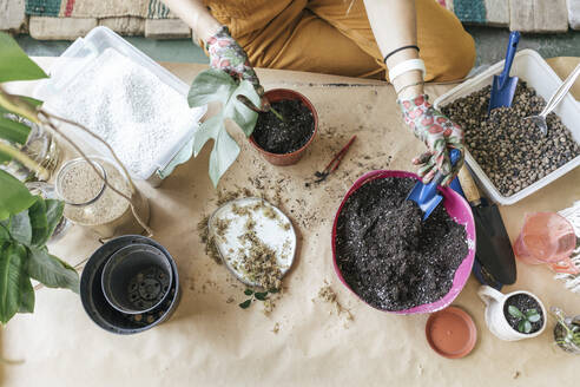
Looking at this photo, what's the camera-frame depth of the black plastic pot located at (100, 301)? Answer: 80.1 cm.
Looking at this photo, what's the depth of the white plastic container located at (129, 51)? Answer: 98.0 cm.
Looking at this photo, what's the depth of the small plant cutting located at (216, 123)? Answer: 81.7 cm.
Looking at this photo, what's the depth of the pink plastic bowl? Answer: 86.6 cm.
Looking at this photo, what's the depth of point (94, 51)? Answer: 99.4 cm.
